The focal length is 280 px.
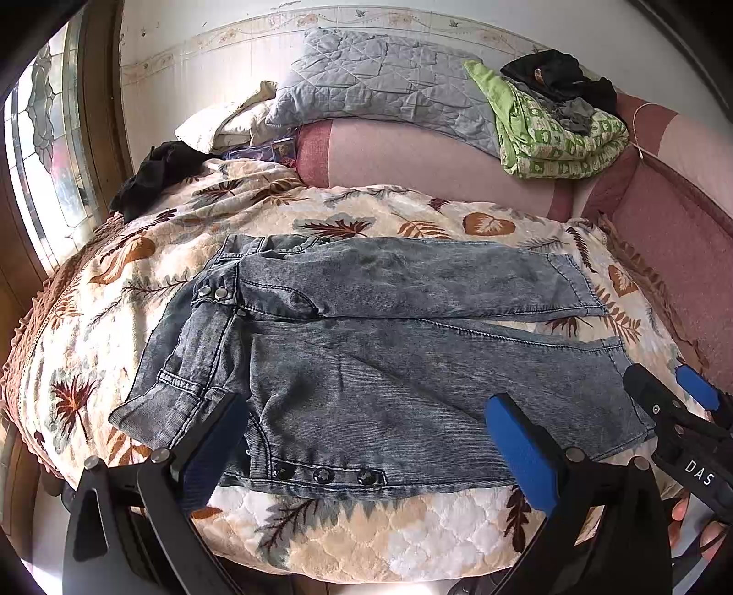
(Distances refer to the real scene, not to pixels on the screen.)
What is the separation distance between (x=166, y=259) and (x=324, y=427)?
0.39m

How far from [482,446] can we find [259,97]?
93.2 centimetres

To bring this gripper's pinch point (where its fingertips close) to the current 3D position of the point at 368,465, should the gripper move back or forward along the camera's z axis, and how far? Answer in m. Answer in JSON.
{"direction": "forward", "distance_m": 0.066}

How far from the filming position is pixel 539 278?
0.40m

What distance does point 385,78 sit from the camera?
49.2 cm

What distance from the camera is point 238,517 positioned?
0.543 ft

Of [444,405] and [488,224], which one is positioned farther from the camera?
[488,224]

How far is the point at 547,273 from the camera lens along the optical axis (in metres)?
0.41

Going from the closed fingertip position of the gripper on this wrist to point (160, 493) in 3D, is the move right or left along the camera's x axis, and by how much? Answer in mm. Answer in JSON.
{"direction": "left", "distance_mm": 54}

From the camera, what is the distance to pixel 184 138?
0.56m

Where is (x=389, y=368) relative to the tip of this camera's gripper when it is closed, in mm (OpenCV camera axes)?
(24, 18, 141)

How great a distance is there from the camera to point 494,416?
104mm

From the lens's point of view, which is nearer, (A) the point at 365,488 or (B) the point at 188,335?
(A) the point at 365,488

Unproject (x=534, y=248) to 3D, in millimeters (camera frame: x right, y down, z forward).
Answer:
(345, -136, 485)

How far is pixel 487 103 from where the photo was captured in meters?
0.49

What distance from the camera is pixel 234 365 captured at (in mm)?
235

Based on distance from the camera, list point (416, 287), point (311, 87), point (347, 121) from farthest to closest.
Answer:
point (347, 121), point (311, 87), point (416, 287)

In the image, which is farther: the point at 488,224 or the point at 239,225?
the point at 488,224

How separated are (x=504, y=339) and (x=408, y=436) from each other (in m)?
0.18

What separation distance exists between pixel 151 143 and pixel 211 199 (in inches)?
29.70

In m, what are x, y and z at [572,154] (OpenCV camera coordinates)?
(0.506, -0.391, 0.461)

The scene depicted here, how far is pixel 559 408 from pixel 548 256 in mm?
331

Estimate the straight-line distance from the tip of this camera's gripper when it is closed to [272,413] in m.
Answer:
0.12

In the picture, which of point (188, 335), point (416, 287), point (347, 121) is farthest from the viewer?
point (347, 121)

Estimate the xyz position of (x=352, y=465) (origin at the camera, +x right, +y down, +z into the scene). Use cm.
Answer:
(-1.0, 11.6, 19.5)

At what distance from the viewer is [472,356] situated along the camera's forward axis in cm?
28.9

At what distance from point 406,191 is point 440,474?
1.984 ft
